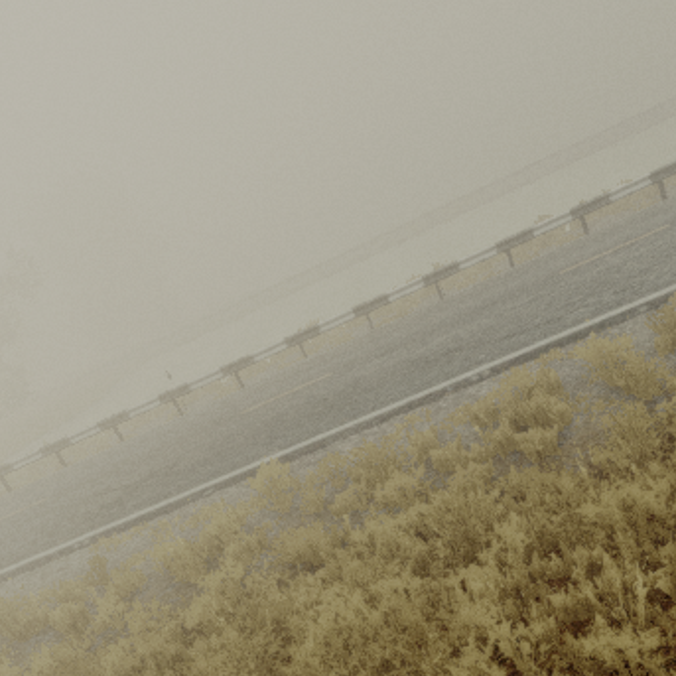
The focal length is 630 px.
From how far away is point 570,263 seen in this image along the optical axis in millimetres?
14162

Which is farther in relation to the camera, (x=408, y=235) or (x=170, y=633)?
(x=408, y=235)

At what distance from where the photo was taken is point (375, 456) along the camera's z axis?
7.50 metres

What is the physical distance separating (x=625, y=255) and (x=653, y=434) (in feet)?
25.4

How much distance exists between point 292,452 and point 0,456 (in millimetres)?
26656

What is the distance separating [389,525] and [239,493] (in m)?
4.36

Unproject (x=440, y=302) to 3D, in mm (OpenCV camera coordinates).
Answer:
(2618, -805, 16822)

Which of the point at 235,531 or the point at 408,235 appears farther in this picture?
the point at 408,235

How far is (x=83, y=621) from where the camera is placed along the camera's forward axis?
7.53 metres

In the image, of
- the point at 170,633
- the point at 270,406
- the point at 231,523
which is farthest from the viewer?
the point at 270,406

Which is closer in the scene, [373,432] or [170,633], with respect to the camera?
[170,633]

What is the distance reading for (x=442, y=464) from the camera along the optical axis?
7538 mm

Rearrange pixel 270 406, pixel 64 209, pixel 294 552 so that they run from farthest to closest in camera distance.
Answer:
pixel 64 209 → pixel 270 406 → pixel 294 552

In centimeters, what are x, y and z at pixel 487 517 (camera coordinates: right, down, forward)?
(144, 175, 596)

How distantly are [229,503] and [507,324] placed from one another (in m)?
5.94

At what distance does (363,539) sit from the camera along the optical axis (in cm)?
617

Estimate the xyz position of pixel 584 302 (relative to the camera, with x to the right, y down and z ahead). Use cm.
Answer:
(413, -52, 1111)

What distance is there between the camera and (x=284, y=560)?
6592 mm

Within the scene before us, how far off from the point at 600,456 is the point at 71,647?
6023mm

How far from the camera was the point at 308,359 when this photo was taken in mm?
17411
